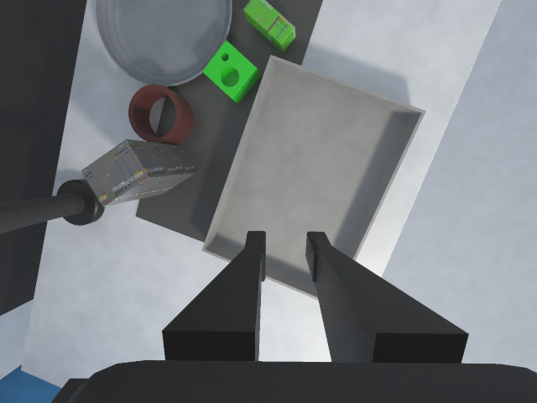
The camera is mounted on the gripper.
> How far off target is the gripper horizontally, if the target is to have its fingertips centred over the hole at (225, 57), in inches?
9
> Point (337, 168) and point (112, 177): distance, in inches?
13
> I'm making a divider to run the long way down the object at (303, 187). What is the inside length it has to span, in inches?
13
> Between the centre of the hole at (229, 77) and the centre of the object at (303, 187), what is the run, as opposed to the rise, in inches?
8
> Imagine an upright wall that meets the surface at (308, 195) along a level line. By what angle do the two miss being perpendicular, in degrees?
0
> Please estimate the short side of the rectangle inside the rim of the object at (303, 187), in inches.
9
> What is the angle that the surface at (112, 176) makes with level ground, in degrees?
0
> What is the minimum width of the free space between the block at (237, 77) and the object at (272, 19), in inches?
2
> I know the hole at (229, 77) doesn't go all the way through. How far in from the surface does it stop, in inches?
1
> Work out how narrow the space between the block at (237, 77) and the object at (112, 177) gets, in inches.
5
